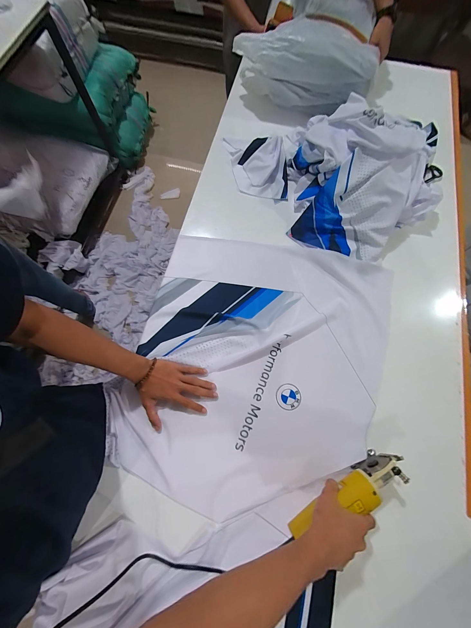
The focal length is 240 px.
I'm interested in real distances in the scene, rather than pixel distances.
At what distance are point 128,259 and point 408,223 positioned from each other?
1431 millimetres

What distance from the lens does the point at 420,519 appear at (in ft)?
1.672

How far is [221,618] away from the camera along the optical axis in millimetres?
283

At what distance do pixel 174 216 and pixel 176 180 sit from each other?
24.3cm

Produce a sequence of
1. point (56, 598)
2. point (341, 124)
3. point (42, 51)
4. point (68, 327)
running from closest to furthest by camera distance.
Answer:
point (68, 327)
point (56, 598)
point (341, 124)
point (42, 51)

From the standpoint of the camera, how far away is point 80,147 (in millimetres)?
1547

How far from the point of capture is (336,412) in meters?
0.554

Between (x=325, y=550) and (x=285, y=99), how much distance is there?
108.1 cm

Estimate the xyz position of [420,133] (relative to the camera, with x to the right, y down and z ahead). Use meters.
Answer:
(0.481, -0.470, 0.636)

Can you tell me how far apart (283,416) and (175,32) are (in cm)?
264.0

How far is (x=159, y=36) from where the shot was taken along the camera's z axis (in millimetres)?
1832

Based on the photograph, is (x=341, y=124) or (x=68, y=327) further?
(x=341, y=124)

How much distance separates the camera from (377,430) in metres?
0.542

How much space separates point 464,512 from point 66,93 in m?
2.301

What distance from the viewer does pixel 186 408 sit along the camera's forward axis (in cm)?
54.9

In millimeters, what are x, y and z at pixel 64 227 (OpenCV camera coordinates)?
(-970, -491, 1392)

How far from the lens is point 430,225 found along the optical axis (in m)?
0.695

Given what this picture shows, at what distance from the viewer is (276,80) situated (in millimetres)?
735

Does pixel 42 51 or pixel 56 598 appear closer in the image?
pixel 56 598

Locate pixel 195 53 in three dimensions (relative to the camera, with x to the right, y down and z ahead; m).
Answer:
(-0.316, -2.053, 1.933)

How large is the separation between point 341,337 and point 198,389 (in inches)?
14.52

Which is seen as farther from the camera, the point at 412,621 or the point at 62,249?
the point at 62,249

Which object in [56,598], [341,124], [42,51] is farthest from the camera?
[42,51]
